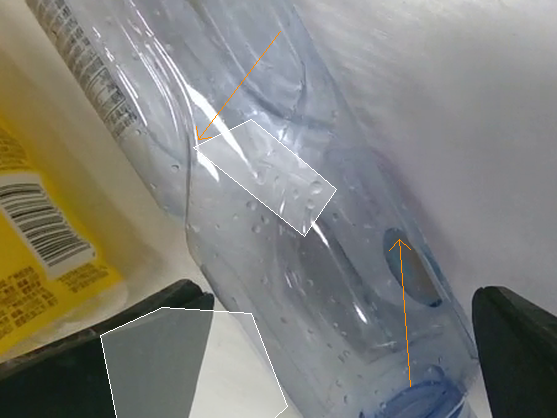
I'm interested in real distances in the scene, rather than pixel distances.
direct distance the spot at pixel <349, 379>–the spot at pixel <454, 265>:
0.052 metres
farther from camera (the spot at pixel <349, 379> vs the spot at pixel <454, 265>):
the spot at pixel <454, 265>
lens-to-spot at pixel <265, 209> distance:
0.139 metres
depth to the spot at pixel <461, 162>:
0.155 metres
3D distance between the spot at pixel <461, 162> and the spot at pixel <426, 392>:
0.068 metres
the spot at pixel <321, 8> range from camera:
0.155 metres
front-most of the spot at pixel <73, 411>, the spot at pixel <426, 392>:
the spot at pixel <73, 411>
